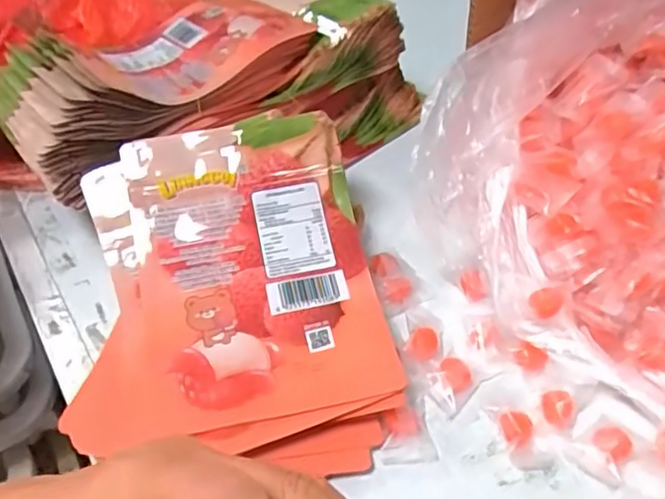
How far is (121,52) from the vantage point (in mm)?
570

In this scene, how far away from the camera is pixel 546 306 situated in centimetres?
39.3

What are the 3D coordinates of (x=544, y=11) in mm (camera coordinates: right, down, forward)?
(138, -154, 390)

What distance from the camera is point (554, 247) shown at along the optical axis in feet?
1.299

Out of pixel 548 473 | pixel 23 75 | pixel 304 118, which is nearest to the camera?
pixel 548 473

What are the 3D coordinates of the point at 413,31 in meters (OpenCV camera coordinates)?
(0.154, -0.416, 1.148)

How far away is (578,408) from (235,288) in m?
0.237

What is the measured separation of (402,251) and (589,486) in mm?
217

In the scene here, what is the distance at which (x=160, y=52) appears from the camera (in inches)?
22.00

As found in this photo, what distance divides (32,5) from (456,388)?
0.531m

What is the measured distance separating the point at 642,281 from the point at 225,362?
0.872 feet

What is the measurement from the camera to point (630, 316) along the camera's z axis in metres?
0.375

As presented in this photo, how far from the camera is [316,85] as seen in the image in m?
0.543

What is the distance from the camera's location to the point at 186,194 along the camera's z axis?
0.440 meters

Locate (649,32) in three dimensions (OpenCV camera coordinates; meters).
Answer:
(0.214, -0.147, 0.406)

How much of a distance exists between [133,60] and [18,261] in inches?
8.11

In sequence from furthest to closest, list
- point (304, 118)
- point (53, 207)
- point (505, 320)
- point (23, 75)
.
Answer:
1. point (53, 207)
2. point (23, 75)
3. point (304, 118)
4. point (505, 320)

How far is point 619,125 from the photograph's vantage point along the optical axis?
39.9 centimetres

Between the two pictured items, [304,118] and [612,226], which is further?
[304,118]

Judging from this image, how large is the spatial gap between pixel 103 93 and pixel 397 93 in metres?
0.290

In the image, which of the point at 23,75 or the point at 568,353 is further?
the point at 23,75

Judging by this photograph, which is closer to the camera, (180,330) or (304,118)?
(180,330)

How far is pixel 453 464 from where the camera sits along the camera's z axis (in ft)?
1.192
